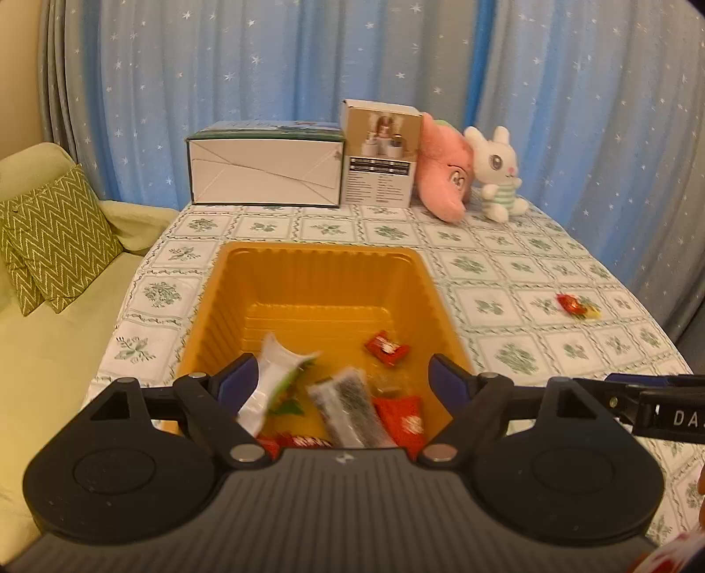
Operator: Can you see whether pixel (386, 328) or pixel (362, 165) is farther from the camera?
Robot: pixel (362, 165)
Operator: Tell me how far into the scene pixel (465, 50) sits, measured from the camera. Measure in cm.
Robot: roughly 58.9 cm
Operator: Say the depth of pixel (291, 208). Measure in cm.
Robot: roughly 56.6 cm
